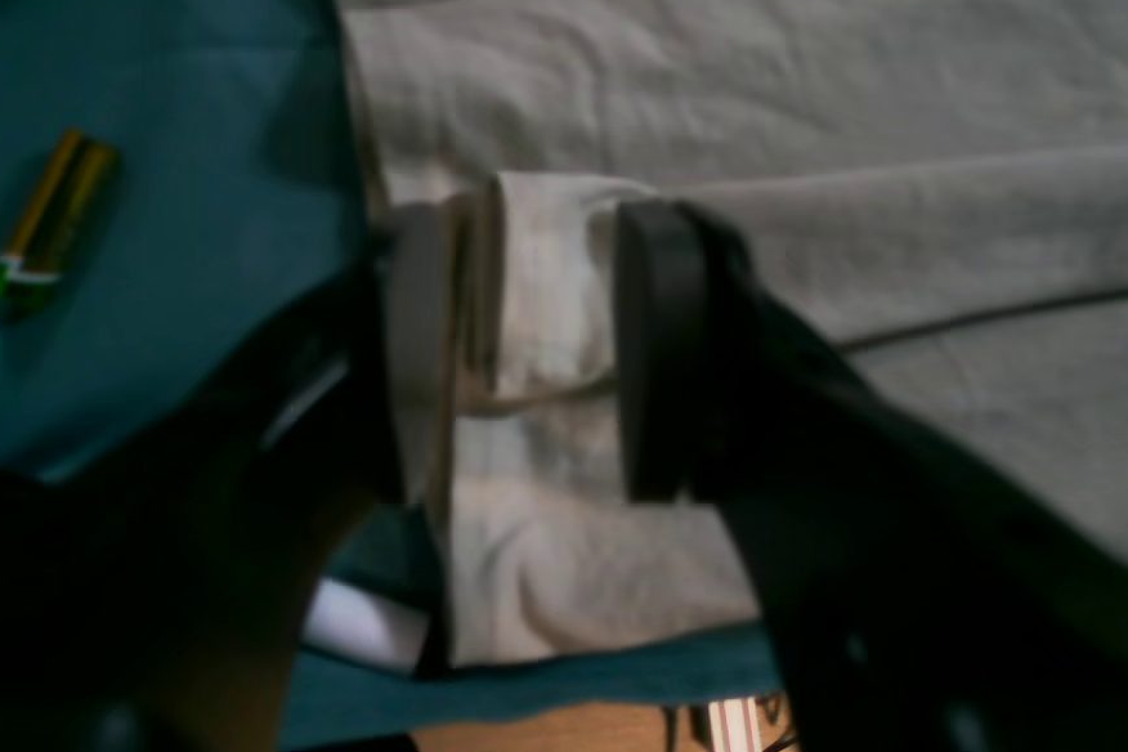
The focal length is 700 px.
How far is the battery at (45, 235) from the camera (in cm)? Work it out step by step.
Real size ≈ 5.0 cm
Opposite edges: (9, 305), (95, 141)
Size in the image = sqrt((95 - 9)^2 + (305 - 141)^2) = 185 px
Depth = focal length * real size / size in the image = 700 * 5.0 / 185 = 18.9 cm
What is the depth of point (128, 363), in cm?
19.8
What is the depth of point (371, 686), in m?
0.184
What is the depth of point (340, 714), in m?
0.180
